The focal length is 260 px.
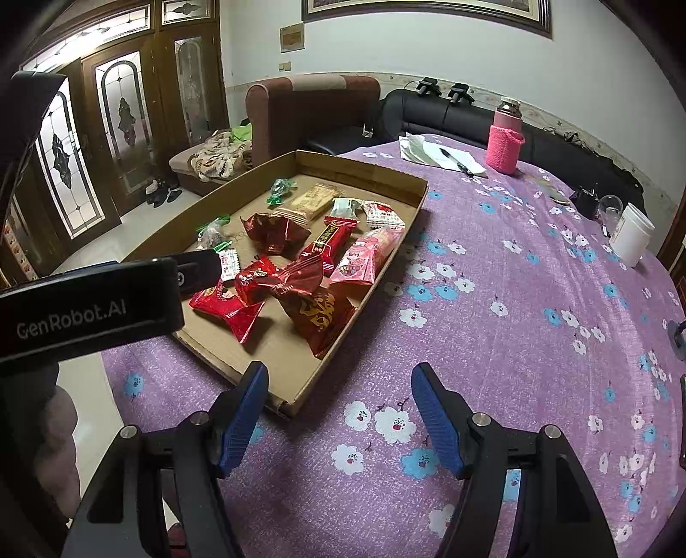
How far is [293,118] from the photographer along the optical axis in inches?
44.91

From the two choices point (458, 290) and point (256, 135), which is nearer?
point (458, 290)

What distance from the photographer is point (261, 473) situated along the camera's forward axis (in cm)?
12.0

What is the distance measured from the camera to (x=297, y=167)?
362mm

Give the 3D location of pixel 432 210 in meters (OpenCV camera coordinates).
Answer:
(0.125, -0.115, 0.322)

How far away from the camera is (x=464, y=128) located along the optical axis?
1.14m

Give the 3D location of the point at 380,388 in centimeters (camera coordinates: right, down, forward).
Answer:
(2.7, 6.0, 16.3)

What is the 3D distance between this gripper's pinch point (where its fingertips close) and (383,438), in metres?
0.06

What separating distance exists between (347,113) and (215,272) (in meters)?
1.70

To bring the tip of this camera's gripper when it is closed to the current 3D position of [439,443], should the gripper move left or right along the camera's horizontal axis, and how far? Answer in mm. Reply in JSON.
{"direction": "right", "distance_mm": 34}

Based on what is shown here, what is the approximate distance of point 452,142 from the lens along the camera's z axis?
0.60 meters

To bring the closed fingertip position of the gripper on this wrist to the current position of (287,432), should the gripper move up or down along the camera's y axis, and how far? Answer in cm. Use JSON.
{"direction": "down", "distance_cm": 4.4}

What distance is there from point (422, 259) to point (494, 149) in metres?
0.44

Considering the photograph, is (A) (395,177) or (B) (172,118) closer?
(A) (395,177)

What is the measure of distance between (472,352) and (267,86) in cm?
135.4

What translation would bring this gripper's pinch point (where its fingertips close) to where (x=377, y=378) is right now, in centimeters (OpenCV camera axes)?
(2.4, 1.8, 3.8)

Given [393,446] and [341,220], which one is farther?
[341,220]

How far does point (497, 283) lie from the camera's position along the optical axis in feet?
0.76

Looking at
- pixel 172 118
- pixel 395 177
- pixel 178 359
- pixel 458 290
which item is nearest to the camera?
pixel 178 359

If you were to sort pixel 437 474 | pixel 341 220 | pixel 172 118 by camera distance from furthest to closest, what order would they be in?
1. pixel 172 118
2. pixel 341 220
3. pixel 437 474

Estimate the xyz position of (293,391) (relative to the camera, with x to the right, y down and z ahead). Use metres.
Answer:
(-0.029, 0.060, 0.157)

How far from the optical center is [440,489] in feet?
0.37

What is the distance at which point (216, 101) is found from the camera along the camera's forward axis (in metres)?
2.24

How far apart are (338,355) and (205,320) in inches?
4.21

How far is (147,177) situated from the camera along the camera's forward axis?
208.7 cm

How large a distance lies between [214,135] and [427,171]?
2.62 metres

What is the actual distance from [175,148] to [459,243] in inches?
125.56
